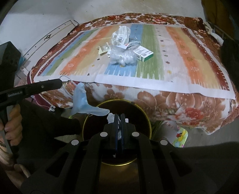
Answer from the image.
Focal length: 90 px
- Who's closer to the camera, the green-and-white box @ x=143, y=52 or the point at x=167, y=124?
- the green-and-white box @ x=143, y=52
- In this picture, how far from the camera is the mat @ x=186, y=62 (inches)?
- 12.7 inches
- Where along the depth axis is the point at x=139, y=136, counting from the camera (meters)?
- 0.076 meters
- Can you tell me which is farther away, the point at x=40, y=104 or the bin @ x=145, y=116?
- the point at x=40, y=104
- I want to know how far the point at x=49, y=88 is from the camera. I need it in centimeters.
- 12.9 centimeters
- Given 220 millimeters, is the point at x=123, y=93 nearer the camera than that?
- no
